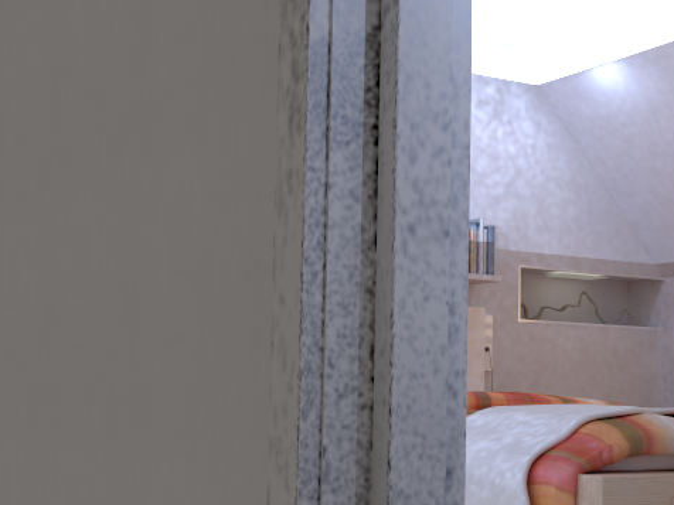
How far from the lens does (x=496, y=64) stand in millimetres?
6575

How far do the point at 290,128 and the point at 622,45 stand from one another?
5023 millimetres

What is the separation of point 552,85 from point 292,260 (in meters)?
5.51

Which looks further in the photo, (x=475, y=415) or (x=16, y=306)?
(x=475, y=415)

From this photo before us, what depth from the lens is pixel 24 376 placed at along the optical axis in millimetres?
2790

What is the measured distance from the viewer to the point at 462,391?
134cm

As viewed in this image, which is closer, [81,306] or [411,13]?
[411,13]

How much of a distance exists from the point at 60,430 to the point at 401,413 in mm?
1411

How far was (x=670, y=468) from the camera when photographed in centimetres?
308

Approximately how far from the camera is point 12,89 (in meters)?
3.05

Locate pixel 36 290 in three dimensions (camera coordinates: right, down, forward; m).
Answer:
(-0.65, 0.08, 2.76)

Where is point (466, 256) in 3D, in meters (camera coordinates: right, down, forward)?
(0.14, 0.00, 1.36)

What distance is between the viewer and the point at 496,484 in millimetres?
3025

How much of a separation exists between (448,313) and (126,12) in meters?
1.25

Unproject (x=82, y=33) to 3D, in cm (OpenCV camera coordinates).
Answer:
(-51, -44, 258)

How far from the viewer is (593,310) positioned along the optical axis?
23.4ft

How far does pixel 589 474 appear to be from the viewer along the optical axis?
2.88 meters

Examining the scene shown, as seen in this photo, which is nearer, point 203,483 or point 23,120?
point 203,483

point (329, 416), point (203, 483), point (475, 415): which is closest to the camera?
point (329, 416)

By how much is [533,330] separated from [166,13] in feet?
15.2

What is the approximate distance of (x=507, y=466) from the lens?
3024mm

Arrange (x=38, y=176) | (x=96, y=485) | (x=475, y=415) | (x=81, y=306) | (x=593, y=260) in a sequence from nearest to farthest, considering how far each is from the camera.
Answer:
(x=96, y=485) → (x=81, y=306) → (x=38, y=176) → (x=475, y=415) → (x=593, y=260)

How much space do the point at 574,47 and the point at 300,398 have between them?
532 centimetres
